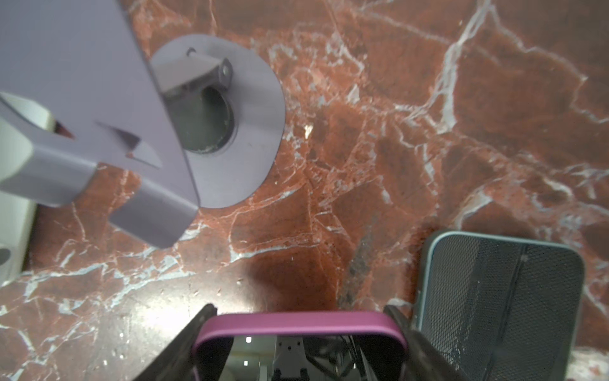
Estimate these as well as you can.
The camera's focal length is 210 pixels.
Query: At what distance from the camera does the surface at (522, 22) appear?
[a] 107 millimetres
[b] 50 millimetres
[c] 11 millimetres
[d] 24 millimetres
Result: a
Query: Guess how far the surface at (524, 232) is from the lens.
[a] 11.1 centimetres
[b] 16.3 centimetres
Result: a
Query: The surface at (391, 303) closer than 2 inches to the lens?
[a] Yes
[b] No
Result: b
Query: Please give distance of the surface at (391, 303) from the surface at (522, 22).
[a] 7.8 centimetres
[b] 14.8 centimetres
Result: b
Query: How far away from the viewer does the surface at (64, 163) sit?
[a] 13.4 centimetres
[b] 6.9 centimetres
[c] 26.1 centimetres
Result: b
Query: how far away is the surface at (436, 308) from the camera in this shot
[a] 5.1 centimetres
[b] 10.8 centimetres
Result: b
